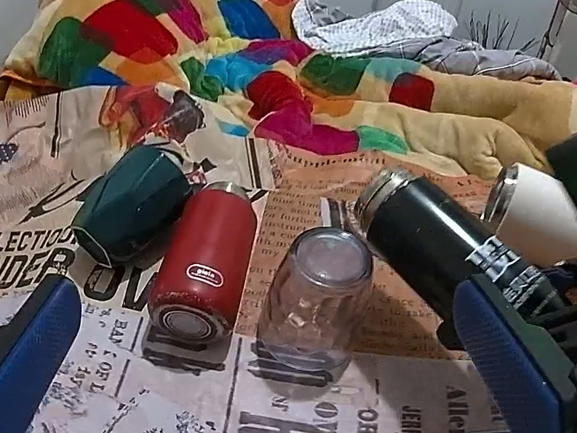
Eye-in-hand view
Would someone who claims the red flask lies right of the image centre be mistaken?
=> Yes.
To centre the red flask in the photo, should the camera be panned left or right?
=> Left.
